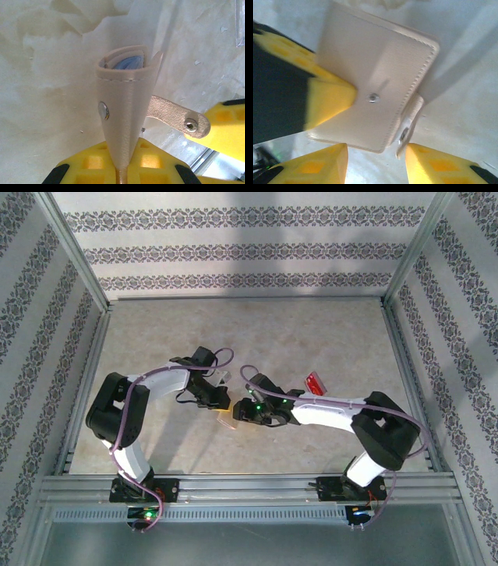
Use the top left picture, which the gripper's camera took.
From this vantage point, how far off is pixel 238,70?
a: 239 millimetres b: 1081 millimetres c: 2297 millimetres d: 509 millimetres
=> a: 239 millimetres
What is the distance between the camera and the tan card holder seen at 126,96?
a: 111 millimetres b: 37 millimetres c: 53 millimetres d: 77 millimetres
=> c: 53 millimetres
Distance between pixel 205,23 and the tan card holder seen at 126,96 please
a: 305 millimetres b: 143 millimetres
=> b: 143 millimetres
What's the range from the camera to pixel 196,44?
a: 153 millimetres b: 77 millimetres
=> a: 153 millimetres
